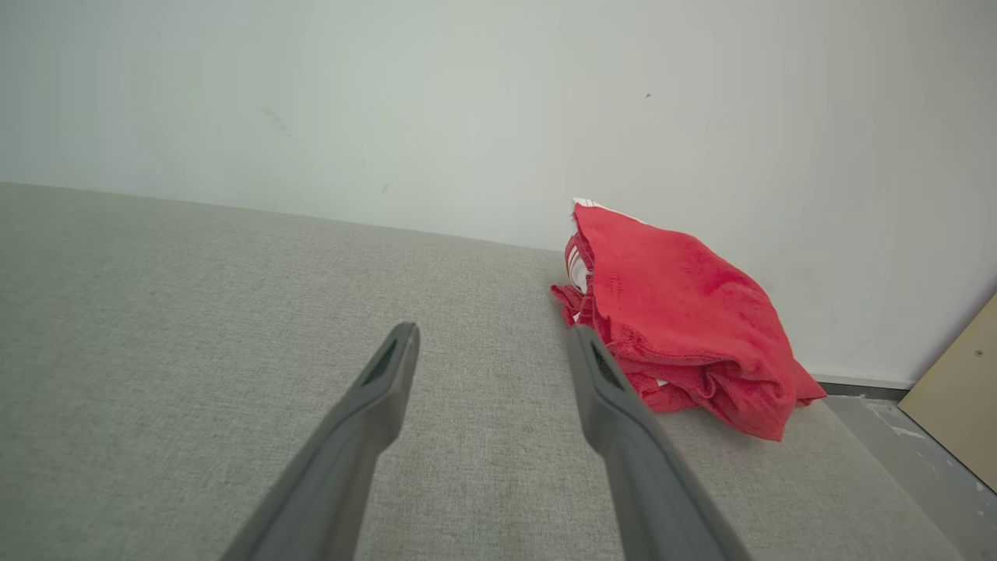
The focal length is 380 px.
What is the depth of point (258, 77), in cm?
54.0
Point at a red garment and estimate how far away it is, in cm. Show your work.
Pixel: (680, 314)
Edge pixels: (575, 215), (783, 427)
Size in the image = √((783 − 575)² + (427 − 215)²) = 297 px
Physical size ≈ 19.5 cm
Depth = focal length × physical size ÷ size in the image = 380 × 19.5 ÷ 297 = 24.9 cm
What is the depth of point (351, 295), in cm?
32.2
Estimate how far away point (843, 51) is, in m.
0.57
